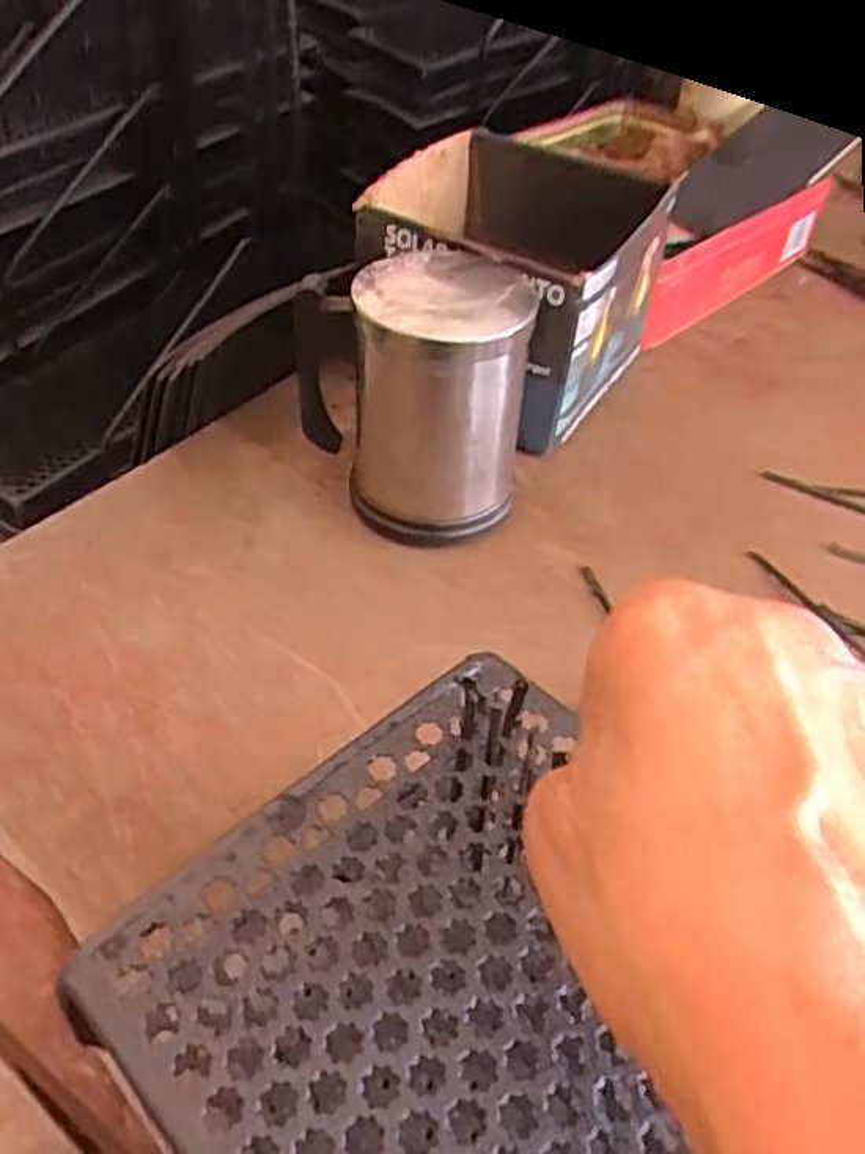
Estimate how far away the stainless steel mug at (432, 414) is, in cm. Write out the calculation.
Opposite edges: (443, 249), (440, 545)
Real size ≈ 14.0 cm
Apparent size = √((443 − 440)² + (545 − 249)²) = 296 px
Focal length ≈ 920 px
Distance = focal length × real size / apparent size = 920 × 14.0 / 296 = 43.5 cm
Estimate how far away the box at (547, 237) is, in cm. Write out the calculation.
Opposite edges: (387, 170), (592, 410)
Real size ≈ 17.5 cm
Apparent size = √((592 − 387)² + (410 − 170)²) = 316 px
Distance = focal length × real size / apparent size = 920 × 17.5 / 316 = 50.9 cm
